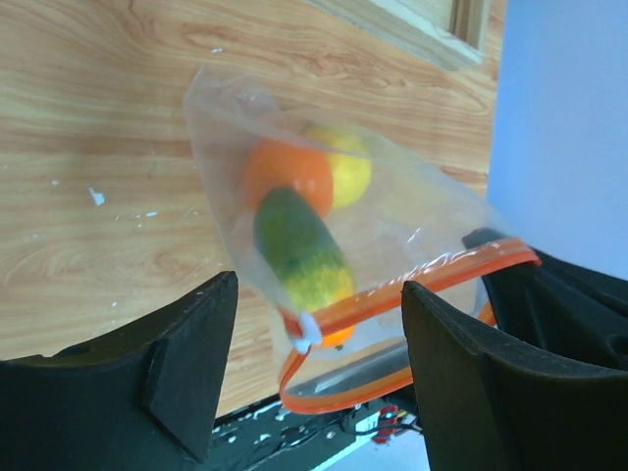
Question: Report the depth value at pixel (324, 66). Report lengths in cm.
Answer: It's 40.8 cm away.

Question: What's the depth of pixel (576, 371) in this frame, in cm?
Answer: 6.6 cm from the camera.

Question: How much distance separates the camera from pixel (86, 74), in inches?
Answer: Depth: 10.7 in.

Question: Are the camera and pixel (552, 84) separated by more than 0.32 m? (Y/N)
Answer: Y

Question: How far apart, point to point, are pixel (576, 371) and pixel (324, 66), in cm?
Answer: Somewhere around 40.2 cm.

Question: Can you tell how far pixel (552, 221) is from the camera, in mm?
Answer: Approximately 660 mm.

